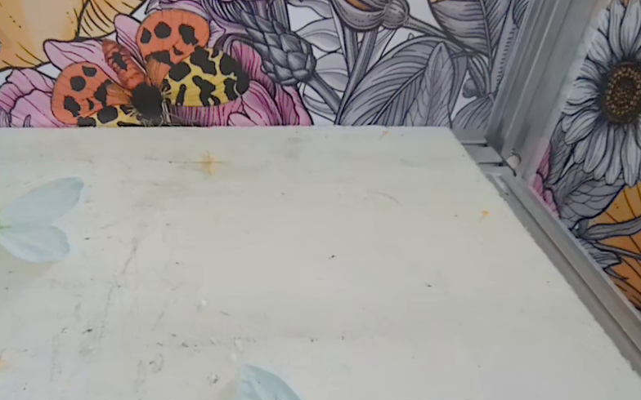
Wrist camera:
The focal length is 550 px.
[INFO] camera-to-point at x=416, y=176 distance (centimeters): 41.1
[INFO] the point at x=28, y=9 / the point at x=143, y=278 distance (centimeters): 22.4
[INFO] range to the point at x=357, y=5 (centimeters): 44.5
[INFO] farther object (the point at x=143, y=278 | the point at x=186, y=90): point at x=186, y=90
[INFO] the point at x=105, y=144 / the point at x=144, y=314 distance (centimeters): 16.8
[INFO] depth to the point at x=105, y=144 (centimeters): 39.1
[INFO] the point at x=144, y=314/the point at x=28, y=9 farther from lens: point at x=28, y=9
